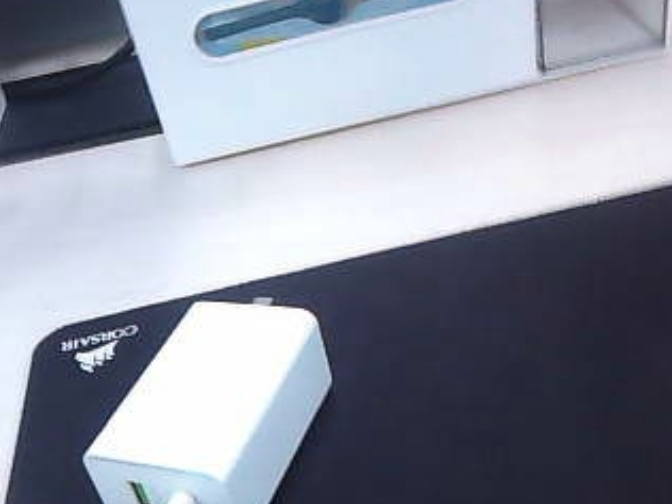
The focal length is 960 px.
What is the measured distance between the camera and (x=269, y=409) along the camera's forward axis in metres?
0.263

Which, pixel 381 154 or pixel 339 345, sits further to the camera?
pixel 381 154

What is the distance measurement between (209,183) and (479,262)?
0.494 feet

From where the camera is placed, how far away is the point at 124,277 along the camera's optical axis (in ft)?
1.293

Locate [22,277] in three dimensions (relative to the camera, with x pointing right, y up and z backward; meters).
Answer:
(-0.134, -0.011, -0.409)

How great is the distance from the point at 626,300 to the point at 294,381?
11.4cm

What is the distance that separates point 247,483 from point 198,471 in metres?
0.016

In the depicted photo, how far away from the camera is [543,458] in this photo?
0.871 feet

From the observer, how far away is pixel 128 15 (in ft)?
1.368

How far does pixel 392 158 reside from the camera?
0.432 meters

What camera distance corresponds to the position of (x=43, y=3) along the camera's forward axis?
60.3 cm

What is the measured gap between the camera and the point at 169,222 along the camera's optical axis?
1.392ft

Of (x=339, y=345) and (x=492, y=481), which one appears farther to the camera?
(x=339, y=345)

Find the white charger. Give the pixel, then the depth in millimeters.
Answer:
(211, 424), 256 millimeters

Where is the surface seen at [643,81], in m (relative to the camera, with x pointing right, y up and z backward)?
(0.134, 0.074, -0.443)

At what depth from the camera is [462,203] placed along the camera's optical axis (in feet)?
1.280

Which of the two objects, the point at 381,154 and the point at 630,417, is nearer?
the point at 630,417

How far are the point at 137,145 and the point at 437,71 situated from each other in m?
0.156
